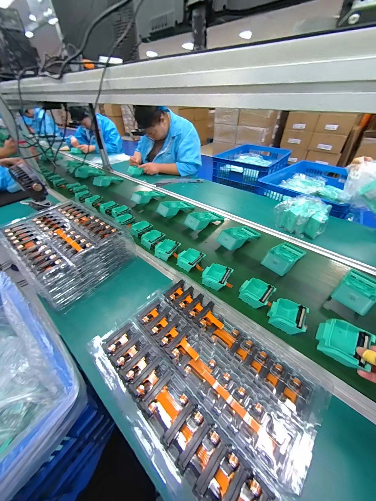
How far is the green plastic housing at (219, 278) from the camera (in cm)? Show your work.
Edge pixels: (202, 272), (233, 272)
True size ≈ 9.6 cm
Size in the image = 233 - 202 = 31 px
Focal length ≈ 180 px
Depth = focal length · true size / size in the image = 180 · 9.6 / 31 = 55.7 cm
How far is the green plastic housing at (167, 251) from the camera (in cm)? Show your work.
Edge pixels: (173, 240), (157, 257)
True size ≈ 8.6 cm
Size in the image = √((173 - 157)² + (257 - 240)²) = 23 px
Depth = focal length · true size / size in the image = 180 · 8.6 / 23 = 67.3 cm
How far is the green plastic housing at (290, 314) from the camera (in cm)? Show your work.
Edge pixels: (267, 312), (306, 328)
True size ≈ 11.0 cm
Size in the image = √((306 - 267)² + (328 - 312)²) = 42 px
Depth = focal length · true size / size in the image = 180 · 11.0 / 42 = 47.1 cm
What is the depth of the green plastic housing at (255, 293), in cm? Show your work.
Edge pixels: (240, 287), (267, 304)
True size ≈ 9.2 cm
Size in the image = √((267 - 240)² + (304 - 287)²) = 32 px
Depth = focal length · true size / size in the image = 180 · 9.2 / 32 = 51.7 cm
